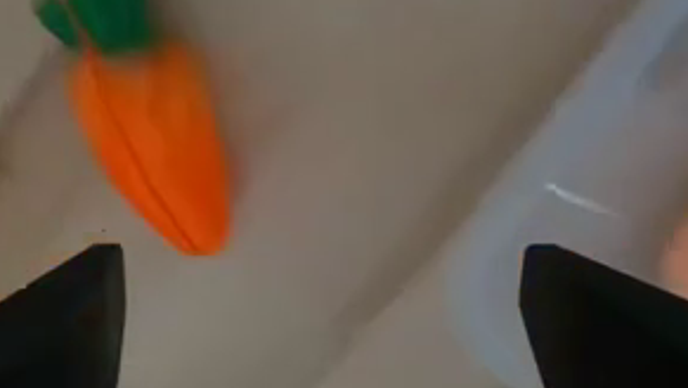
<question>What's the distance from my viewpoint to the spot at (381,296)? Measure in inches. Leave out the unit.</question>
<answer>10.3</answer>
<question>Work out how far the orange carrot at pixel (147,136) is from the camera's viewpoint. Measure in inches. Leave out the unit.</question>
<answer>8.6</answer>
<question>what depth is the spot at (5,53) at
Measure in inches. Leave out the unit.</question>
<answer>9.5</answer>
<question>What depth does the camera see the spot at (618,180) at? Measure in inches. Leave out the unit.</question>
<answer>9.8</answer>
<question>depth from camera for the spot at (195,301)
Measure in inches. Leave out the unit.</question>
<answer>10.4</answer>
